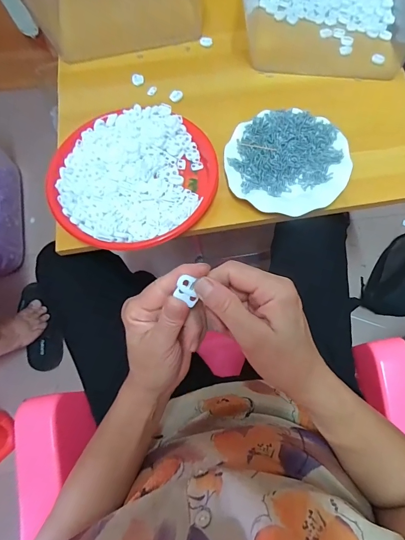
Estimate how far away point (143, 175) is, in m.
0.471
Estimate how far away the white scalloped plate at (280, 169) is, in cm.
50.5
